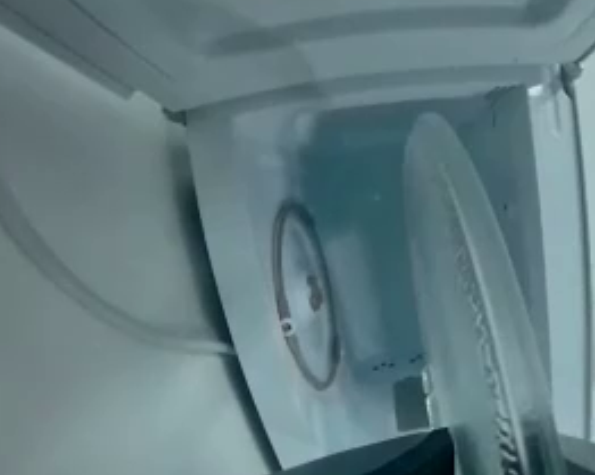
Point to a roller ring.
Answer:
(303, 292)

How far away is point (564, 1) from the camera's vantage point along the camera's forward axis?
0.101 meters

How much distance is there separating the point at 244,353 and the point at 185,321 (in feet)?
0.137

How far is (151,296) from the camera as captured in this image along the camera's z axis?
203 mm

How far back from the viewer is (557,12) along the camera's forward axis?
0.109 metres

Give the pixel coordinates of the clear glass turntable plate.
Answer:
(500,444)

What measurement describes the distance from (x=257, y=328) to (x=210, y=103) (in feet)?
0.457

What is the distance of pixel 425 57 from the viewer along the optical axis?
0.165 m

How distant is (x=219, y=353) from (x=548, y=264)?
0.230 meters

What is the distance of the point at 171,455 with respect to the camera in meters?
0.175

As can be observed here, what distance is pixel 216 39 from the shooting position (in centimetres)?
15.3

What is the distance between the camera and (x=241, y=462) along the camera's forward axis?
0.756 ft

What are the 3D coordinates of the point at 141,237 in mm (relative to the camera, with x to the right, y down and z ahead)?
(-88, -1, 206)

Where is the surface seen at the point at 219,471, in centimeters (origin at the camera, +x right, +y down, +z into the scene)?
(-6.1, 14.3, 20.5)

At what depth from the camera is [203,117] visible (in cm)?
22.2
